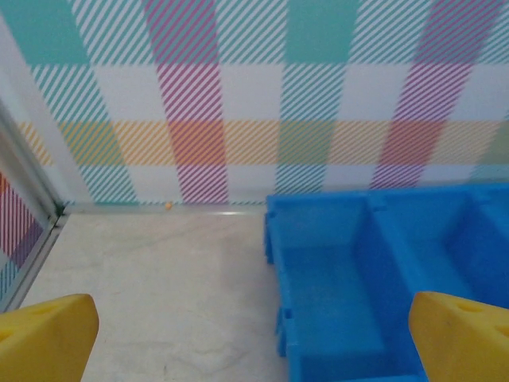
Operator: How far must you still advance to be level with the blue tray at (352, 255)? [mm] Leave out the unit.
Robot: 328
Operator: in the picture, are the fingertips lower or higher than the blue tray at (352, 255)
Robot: lower
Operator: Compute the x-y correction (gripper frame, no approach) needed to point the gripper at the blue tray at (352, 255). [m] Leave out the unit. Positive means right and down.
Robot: [0.161, 0.231]
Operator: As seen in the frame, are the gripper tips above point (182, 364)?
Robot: yes
